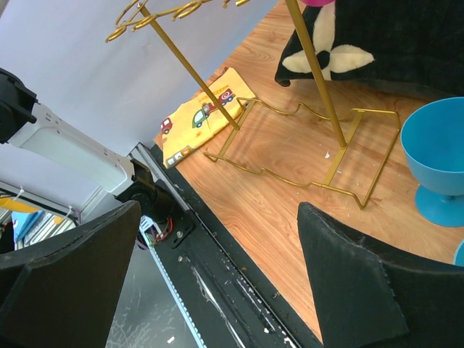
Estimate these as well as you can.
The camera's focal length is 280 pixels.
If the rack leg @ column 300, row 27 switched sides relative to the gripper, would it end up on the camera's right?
no

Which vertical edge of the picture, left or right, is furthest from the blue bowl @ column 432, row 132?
left

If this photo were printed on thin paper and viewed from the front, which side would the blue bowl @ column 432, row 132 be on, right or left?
right

